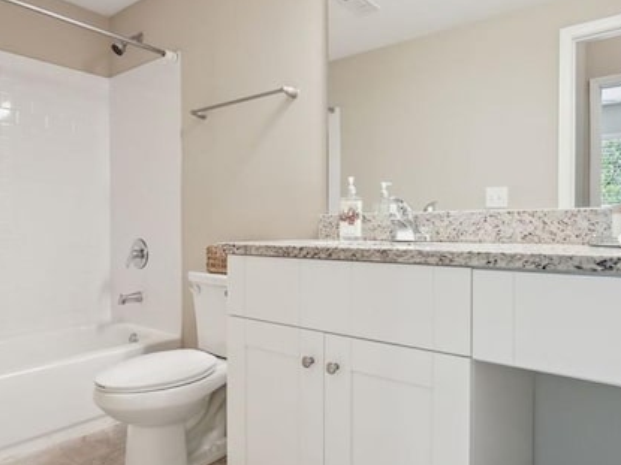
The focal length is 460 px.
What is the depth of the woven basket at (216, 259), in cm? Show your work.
Edges: (216, 244), (216, 274)
Physical span ≈ 13.7 cm
Span in pixels = 274 − 244 = 30 px
Depth = focal length × physical span ÷ span in pixels = 460 × 13.7 ÷ 30 = 210.1 cm
